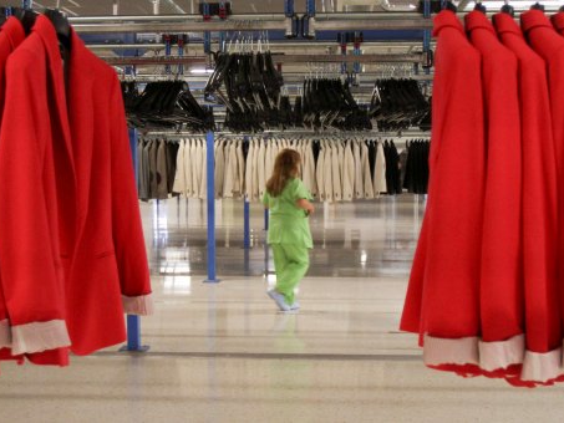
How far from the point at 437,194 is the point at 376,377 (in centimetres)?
323

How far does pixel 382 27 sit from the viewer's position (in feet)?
11.0

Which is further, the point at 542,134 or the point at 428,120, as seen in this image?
the point at 428,120

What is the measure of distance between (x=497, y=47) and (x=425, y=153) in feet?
24.9

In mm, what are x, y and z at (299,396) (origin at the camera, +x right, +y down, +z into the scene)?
(108, 1152, 4497)

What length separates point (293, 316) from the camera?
6915mm

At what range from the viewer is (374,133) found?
9604 mm

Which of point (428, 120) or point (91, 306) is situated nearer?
point (91, 306)

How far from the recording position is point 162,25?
11.5 feet

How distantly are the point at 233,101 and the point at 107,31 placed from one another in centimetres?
97

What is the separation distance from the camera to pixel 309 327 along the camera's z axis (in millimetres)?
6451

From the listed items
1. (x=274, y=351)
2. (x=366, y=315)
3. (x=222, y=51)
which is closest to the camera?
(x=222, y=51)

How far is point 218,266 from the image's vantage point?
1008 cm

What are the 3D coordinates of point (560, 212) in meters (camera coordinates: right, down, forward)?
(0.71, 0.00, 1.85)

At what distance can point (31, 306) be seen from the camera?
1.79 meters

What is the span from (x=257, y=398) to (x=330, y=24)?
91.5 inches

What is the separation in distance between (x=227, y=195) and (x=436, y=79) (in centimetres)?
774

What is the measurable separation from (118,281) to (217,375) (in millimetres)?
2701

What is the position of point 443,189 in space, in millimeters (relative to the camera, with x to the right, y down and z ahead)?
(409, -55, 1826)

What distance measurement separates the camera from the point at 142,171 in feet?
31.2

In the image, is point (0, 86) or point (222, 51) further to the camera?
point (222, 51)

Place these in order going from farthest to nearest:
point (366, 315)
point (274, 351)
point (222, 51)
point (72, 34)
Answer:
point (366, 315), point (274, 351), point (222, 51), point (72, 34)

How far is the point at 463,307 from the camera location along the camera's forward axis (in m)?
1.83
